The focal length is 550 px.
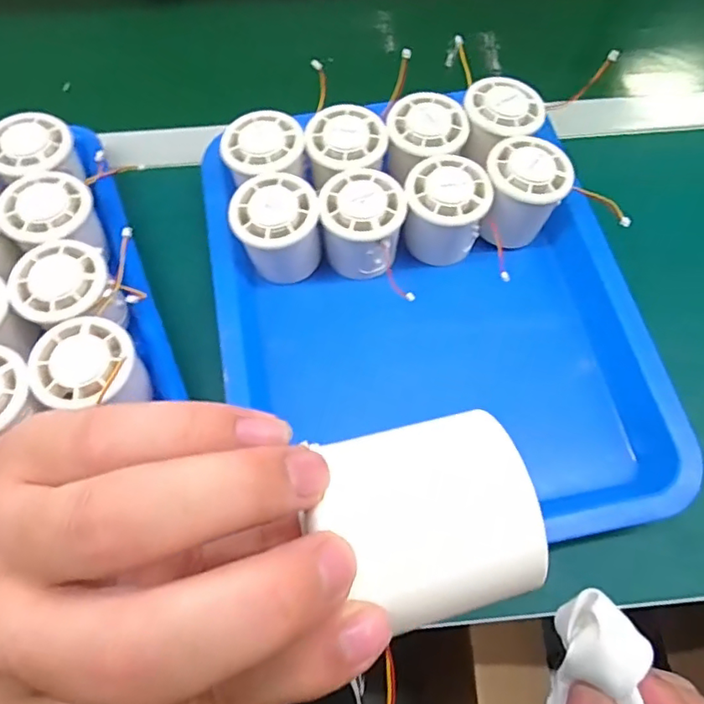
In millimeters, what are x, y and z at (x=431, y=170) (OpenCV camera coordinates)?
(53, -122, 372)

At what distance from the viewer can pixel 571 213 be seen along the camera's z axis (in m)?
0.38

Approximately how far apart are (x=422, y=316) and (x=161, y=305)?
0.19m

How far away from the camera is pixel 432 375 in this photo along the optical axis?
1.303 ft

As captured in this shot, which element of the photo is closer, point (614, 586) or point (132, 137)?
point (614, 586)

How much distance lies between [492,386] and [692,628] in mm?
521

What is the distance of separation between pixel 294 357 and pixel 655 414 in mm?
229

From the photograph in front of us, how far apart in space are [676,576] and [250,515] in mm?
320

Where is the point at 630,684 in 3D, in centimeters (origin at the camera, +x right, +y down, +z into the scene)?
(9.0, 10.7, 17.9)

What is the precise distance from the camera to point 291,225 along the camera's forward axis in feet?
1.15

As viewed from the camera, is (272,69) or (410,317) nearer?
(410,317)

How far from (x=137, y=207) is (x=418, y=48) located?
324 millimetres

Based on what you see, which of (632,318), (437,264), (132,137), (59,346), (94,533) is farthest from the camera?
(132,137)

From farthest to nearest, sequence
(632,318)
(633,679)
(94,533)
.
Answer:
(632,318)
(633,679)
(94,533)

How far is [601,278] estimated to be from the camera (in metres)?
0.36

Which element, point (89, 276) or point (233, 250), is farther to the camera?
point (233, 250)

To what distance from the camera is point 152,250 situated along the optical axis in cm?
43.0

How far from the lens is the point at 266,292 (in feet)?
1.28

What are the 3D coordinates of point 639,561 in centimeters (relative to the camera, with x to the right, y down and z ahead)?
(17.2, 12.6, 33.2)

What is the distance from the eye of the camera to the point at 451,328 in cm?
40.0

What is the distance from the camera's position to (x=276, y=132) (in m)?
0.39

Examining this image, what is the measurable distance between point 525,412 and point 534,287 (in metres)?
0.09

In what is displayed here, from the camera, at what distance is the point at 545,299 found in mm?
382
